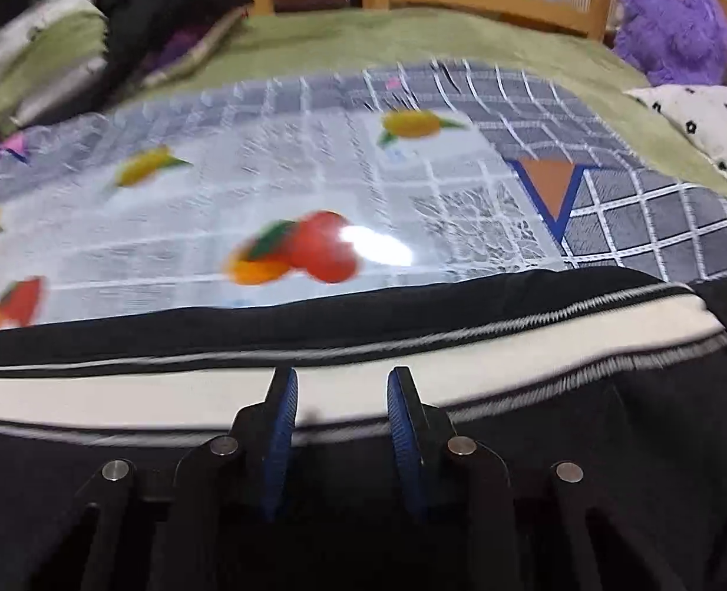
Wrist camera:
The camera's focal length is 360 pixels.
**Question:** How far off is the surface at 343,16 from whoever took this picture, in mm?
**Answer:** Depth: 612 millimetres.

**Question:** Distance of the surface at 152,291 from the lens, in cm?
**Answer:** It's 20.3 centimetres away.

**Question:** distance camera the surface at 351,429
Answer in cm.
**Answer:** Close to 13.9 centimetres.

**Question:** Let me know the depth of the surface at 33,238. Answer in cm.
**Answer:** Roughly 23.1 centimetres from the viewpoint.

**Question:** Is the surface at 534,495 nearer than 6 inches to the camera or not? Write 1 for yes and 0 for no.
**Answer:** 1

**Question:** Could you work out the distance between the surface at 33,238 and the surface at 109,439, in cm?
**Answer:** 24.7 centimetres or so.

